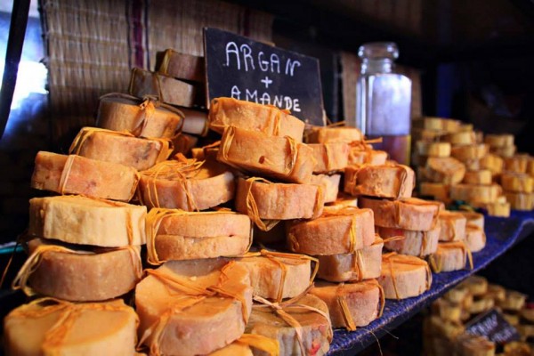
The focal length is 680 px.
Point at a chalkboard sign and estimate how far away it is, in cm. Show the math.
Position in the image: (262, 75)
Endpoints: (204, 51), (322, 101)
Apparent span = √((322 − 204)² + (101 − 51)²) = 128 px
Real span ≈ 12.9 cm
Depth = focal length × real span ÷ apparent span = 680 × 12.9 ÷ 128 = 68.5 cm
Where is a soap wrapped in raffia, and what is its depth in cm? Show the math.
Position in the image: (78, 271)
Endpoints: (19, 271), (141, 271)
Apparent span = 141 − 19 = 122 px
Real span ≈ 8.5 cm
Depth = focal length × real span ÷ apparent span = 680 × 8.5 ÷ 122 = 47.4 cm
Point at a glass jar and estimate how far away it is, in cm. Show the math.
Position in the image: (384, 101)
Endpoints: (374, 43), (394, 159)
Apparent span = √((394 − 374)² + (159 − 43)²) = 118 px
Real span ≈ 15.4 cm
Depth = focal length × real span ÷ apparent span = 680 × 15.4 ÷ 118 = 88.7 cm
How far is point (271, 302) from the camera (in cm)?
53.1
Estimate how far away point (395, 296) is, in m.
0.604
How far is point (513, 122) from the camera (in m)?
1.212
